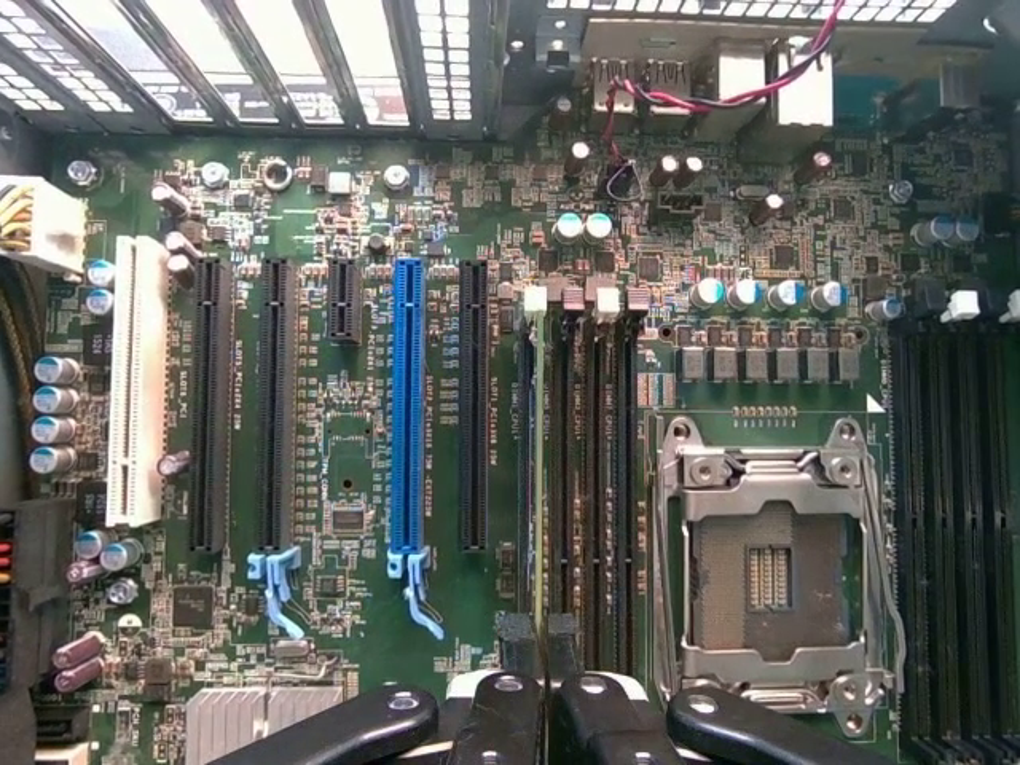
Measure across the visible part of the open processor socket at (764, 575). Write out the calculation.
Real size: about 7.7 cm
Endpoints: (654, 574), (888, 577)
Size in pixels = sqrt((888 - 654)^2 + (577 - 574)^2) = 234 px
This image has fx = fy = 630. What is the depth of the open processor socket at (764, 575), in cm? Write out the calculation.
Depth = focal length * real size / size in pixels = 630 * 7.7 / 234 = 20.7 cm
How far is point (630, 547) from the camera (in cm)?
20.1
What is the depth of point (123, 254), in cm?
18.7
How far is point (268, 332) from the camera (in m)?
0.197
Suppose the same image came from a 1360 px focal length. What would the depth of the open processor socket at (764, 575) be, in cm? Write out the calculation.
Depth = focal length * real size / size in pixels = 1360 * 7.7 / 234 = 44.8 cm
